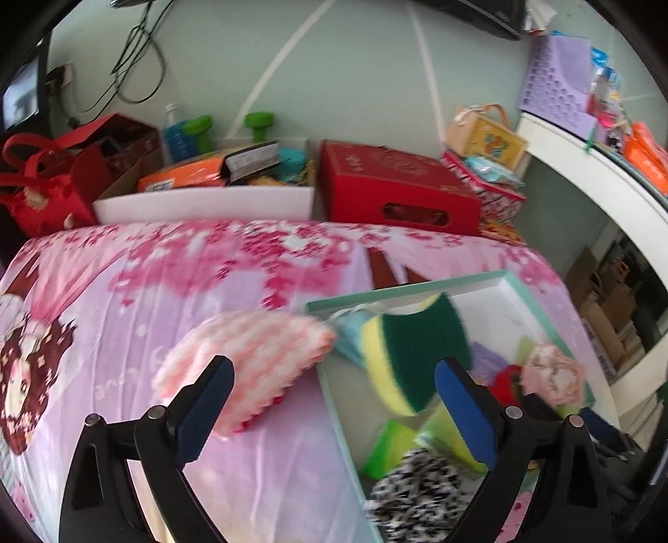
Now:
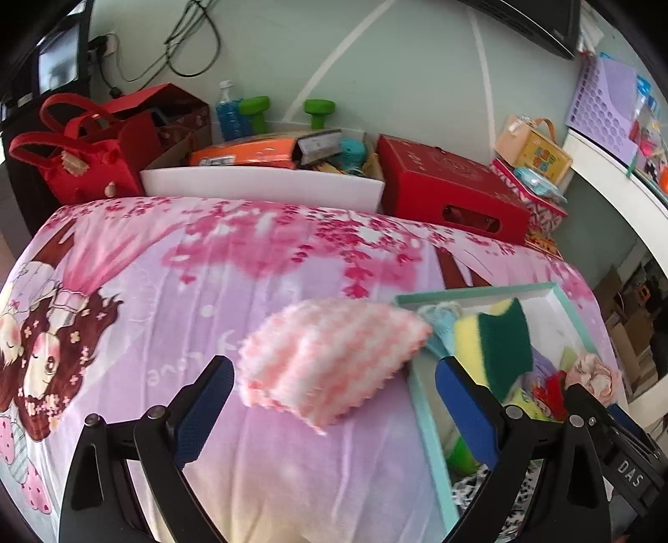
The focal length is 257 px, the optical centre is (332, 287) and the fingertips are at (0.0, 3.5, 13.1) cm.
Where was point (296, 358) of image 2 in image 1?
[192, 368]
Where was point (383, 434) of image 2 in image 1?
[294, 440]
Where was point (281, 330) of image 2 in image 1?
[185, 343]
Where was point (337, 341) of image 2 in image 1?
[227, 351]
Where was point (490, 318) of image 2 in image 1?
[399, 318]
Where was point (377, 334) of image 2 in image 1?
[271, 343]
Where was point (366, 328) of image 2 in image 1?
[260, 338]
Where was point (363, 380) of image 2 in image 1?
[258, 388]
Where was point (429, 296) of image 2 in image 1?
[348, 299]
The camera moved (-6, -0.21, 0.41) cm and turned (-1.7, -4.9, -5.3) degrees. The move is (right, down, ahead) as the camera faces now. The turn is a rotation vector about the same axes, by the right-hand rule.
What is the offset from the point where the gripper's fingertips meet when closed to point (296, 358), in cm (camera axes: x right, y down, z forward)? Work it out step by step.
In image 1: (192, 368)
Lens distortion: too large to triangulate
Estimated depth: about 14.0 cm
Right of the camera = (x - centre x) * depth / focal length = (296 - 332) * 14.0 / 257 = -2.0 cm
Down from the camera = (y - centre y) * depth / focal length = (358 - 287) * 14.0 / 257 = 3.9 cm
Offset = (right, down, depth) - fingertips = (-2.0, 3.9, 14.0) - (0.0, 3.5, 13.1) = (-2.0, 0.4, 0.9) cm
If I closed now, would that point be between the fingertips? maybe
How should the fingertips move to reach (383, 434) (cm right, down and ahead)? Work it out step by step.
In image 1: (294, 440)
Lens distortion: too large to triangulate
Estimated depth: about 16.6 cm
Right of the camera: about 3.8 cm
Down from the camera: about 10.9 cm
Offset = (right, down, depth) - fingertips = (3.8, 10.9, 16.6) - (0.0, 3.5, 13.1) = (3.8, 7.4, 3.5) cm
If I closed now, would that point be between the fingertips? no
